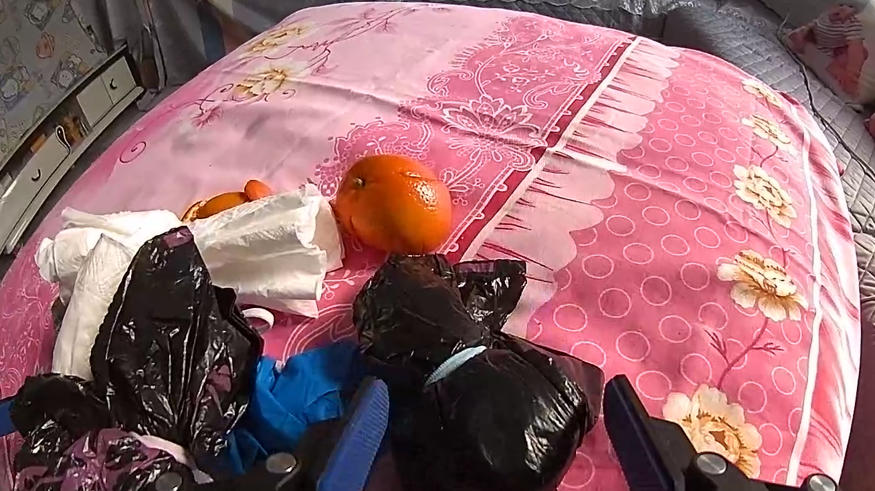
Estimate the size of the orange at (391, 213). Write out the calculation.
True size ~ 5.0 cm
Edges: (376, 250), (415, 160)
Size in the image = sqrt((415 - 376)**2 + (250 - 160)**2) = 98 px
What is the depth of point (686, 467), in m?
0.07
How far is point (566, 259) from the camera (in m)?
0.20
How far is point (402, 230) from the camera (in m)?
0.19
